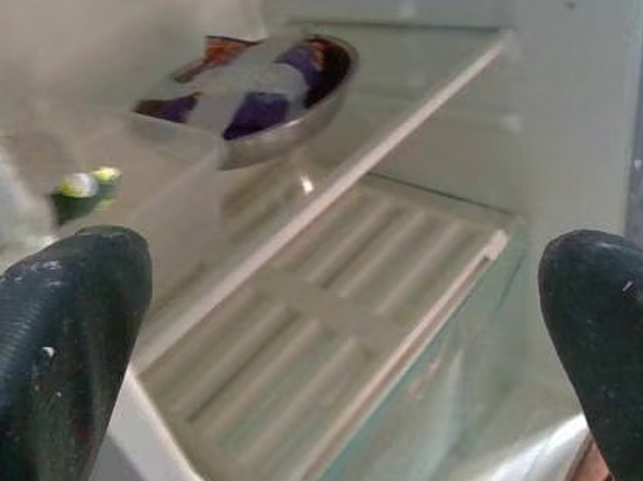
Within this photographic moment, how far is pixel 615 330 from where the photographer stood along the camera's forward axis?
0.081 m

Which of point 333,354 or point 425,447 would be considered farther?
point 425,447

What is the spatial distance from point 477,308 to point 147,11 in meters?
0.372

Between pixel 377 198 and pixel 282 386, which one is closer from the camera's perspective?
pixel 282 386

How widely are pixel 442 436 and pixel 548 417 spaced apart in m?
0.140

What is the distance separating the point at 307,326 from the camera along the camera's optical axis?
0.494 m

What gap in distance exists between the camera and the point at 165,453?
7.15 inches

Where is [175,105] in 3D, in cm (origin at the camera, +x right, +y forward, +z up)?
(-9.9, 42.3, 9.1)

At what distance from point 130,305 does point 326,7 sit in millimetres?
508

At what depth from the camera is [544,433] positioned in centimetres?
65.5

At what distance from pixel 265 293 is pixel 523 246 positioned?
0.241 meters

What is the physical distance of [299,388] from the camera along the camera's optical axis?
0.454 meters

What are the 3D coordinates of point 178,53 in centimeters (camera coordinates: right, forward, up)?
(-12.6, 54.9, 16.4)

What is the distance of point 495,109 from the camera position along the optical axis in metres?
0.519

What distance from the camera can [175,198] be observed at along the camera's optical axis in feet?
1.005

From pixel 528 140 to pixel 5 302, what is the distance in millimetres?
503

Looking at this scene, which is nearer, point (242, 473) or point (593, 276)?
point (593, 276)

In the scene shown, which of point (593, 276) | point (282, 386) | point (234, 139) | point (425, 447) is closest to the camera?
point (593, 276)

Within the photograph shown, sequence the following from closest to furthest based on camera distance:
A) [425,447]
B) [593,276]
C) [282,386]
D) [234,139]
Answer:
[593,276]
[234,139]
[282,386]
[425,447]

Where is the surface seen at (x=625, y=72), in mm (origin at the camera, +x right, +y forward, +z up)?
(210, 440, 117)

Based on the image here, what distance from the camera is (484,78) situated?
0.505 meters

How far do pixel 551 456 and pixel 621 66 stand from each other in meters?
0.389

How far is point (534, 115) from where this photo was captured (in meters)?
0.501
